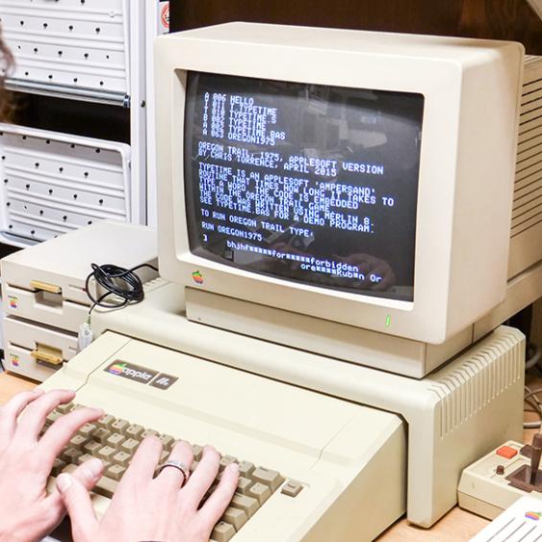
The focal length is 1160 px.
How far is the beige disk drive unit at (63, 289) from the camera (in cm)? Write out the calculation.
Edges: (4, 369), (154, 228)
True size ~ 30.7 cm
Size in pixels = sqrt((154 - 4)**2 + (369 - 228)**2) = 206 px
Depth = focal length * true size / size in pixels = 1160 * 30.7 / 206 = 172.9 cm
